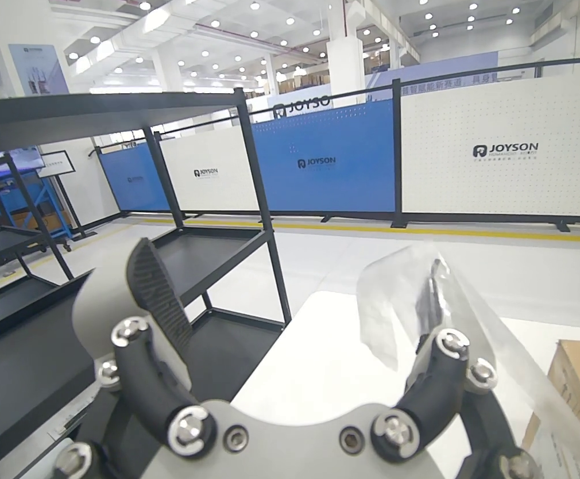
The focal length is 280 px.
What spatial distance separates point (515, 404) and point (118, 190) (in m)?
4.673

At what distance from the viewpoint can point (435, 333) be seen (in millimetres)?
87

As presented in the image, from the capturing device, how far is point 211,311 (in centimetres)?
104.3

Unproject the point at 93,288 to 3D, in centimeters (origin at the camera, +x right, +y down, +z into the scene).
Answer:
(-6.5, 1.6, 8.9)

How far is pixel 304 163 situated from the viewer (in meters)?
2.723

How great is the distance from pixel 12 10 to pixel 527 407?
4784 mm

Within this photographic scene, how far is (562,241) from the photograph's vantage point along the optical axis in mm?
1783

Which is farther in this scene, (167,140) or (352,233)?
(167,140)

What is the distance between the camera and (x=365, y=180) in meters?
2.511

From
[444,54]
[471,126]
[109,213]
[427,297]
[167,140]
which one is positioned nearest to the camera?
[427,297]

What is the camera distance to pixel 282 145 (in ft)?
9.025

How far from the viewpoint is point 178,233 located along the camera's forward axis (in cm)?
86.4

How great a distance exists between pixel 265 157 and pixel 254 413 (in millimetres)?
2759

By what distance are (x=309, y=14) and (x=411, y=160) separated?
3614 millimetres

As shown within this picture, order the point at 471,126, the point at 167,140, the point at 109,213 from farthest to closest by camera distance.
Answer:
the point at 109,213 > the point at 167,140 > the point at 471,126

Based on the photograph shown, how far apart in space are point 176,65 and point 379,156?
395.8 cm

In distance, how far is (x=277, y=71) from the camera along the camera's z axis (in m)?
4.658

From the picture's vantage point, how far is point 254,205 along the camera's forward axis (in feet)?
10.558

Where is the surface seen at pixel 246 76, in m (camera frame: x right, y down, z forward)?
(-0.743, -2.784, 4.682)

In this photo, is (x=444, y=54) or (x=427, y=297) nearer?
(x=427, y=297)

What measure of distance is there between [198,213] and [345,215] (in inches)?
78.06

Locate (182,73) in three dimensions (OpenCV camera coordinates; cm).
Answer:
(-183.0, -282.9, 464.8)

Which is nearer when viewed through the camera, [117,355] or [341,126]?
[117,355]
